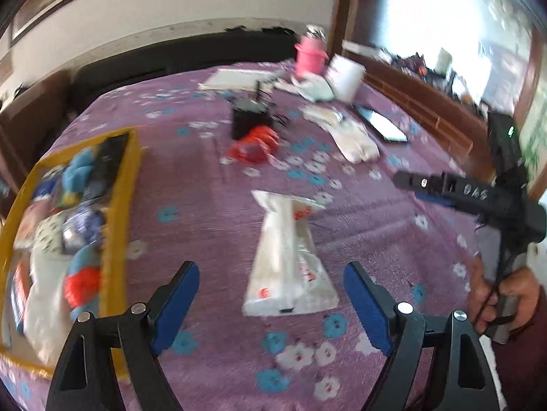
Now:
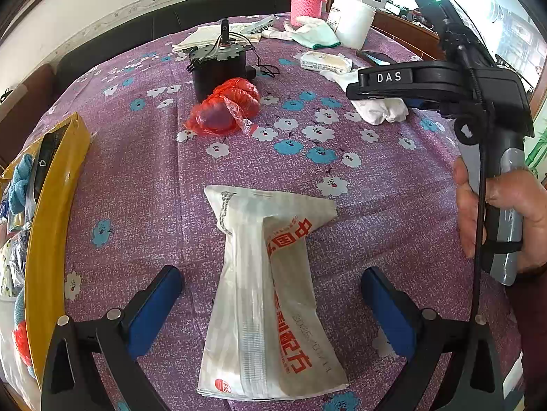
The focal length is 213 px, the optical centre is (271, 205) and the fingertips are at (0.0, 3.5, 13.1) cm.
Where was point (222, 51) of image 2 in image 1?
[254, 105]
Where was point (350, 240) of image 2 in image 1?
[333, 226]
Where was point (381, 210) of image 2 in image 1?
[353, 211]
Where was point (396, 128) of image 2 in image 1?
[369, 165]
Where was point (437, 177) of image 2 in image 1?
[395, 196]
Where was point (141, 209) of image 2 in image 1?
[201, 201]
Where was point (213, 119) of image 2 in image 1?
[252, 153]
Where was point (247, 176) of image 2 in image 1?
[272, 189]
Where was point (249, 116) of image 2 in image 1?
[272, 153]
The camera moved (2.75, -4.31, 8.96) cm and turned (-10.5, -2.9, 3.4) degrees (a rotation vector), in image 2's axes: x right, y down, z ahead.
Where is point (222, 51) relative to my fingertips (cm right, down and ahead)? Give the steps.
In image 1: (254, 105)
Lens distortion: too large to triangulate
Depth ≈ 16.2 cm
Right of the camera ≈ -4.8 cm
Down from the camera ≈ -14.7 cm
Offset = (right, down, depth) - fingertips = (-4.8, -14.7, 16.2) - (0.0, 3.5, 13.1) = (-4.8, -18.2, 3.1) cm
Is that point where the fingertips would close? no
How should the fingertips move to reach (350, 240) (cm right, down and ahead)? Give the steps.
In image 1: (333, 226)
Lens distortion: small
With the camera's turn undone = (333, 226) rotated by (10.5, 2.9, -3.4) degrees = (345, 183)
Shift in y = 183 - 240 = -57 px
Pixels from centre = 183 - 205 = -22 px
Depth = (focal length × move down - pixels from centre × move ahead) / shift = (213 × (-4.31) - (-22) × 8.96) / (-57) = (-918.03 - (-197.12)) / (-57) = -720.91 / (-57) = 12.6 cm
Right of the camera ≈ 4.9 cm
Down from the camera ≈ 2.2 cm
Offset = (right, down, depth) - fingertips = (4.9, 2.2, 12.6) - (0.0, 3.5, 13.1) = (4.9, -1.3, -0.5) cm
Is that point where the fingertips would close? maybe
